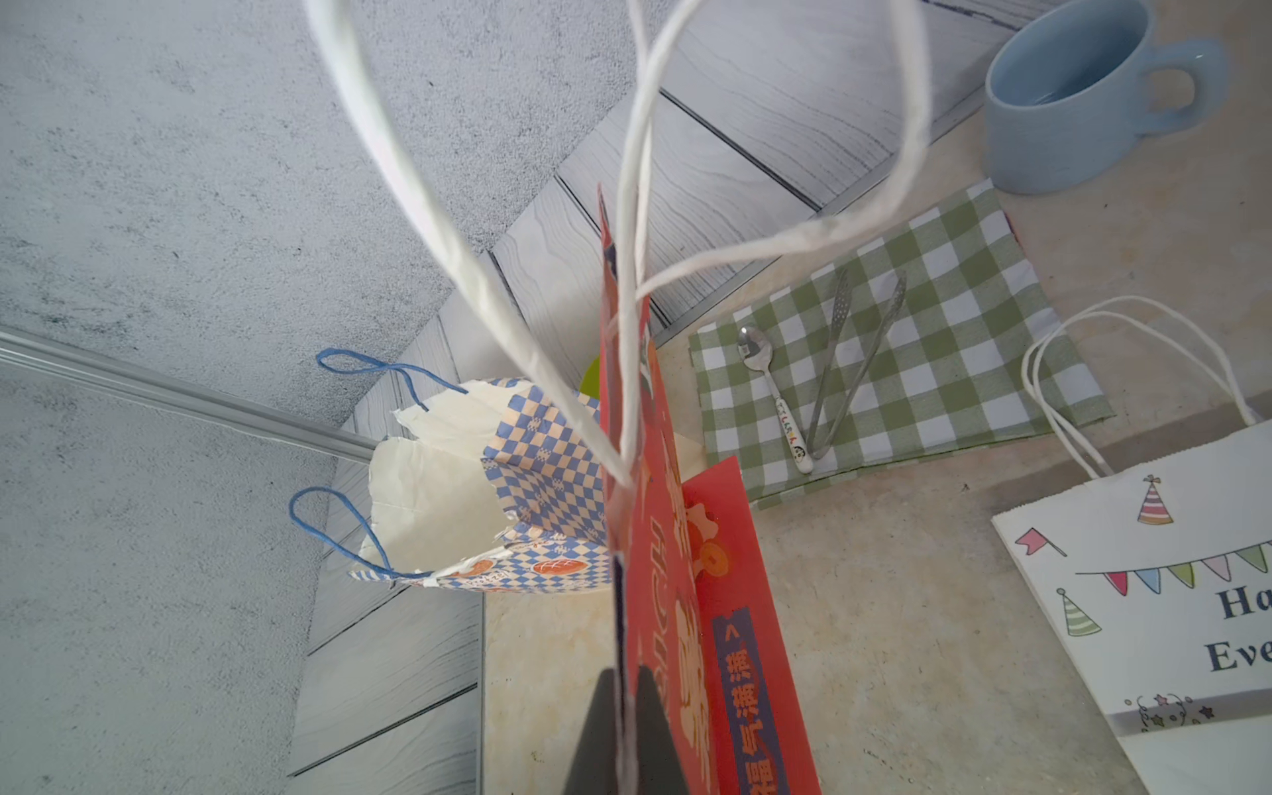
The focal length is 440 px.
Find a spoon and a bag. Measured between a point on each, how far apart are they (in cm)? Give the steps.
Spoon: at (752, 343), depth ≈ 51.1 cm
Bag: at (1137, 553), depth ≈ 28.0 cm
Gap across the image ≈ 24.0 cm
Depth gap = 51.1 − 28.0 = 23.1 cm
Total distance = √(gap across the image² + depth gap²) = √(24.0² + 23.1²) = 33.3 cm
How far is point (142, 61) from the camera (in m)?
0.357
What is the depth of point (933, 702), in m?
0.330
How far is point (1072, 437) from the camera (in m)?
0.313
